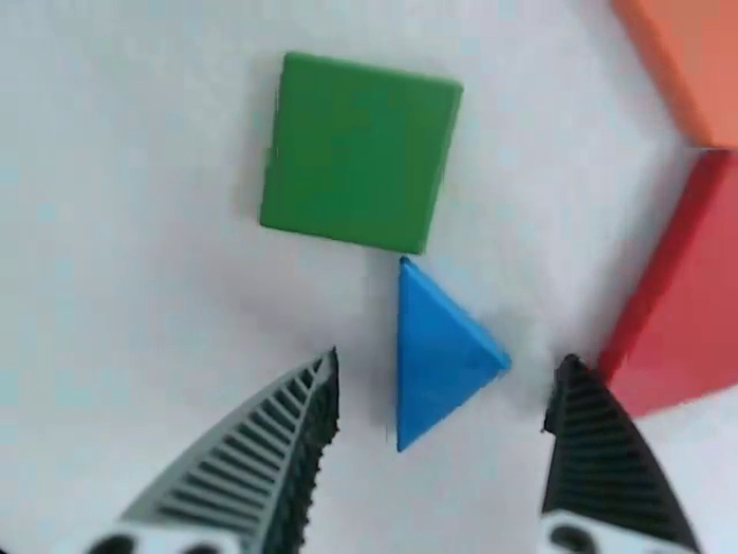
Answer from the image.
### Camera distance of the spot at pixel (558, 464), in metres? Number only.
0.091

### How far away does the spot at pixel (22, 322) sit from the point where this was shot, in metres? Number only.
0.129

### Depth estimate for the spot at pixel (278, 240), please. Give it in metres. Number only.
0.119

